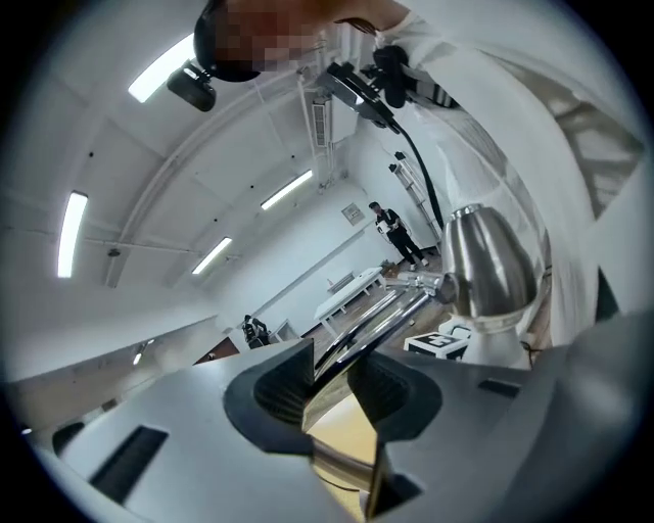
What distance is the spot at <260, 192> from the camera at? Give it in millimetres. 3079
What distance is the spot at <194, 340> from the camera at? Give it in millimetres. 3890
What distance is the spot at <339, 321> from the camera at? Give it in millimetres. 3441
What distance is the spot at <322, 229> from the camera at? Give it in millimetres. 4198
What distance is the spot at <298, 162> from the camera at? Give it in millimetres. 3033
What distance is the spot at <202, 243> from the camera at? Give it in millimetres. 3066
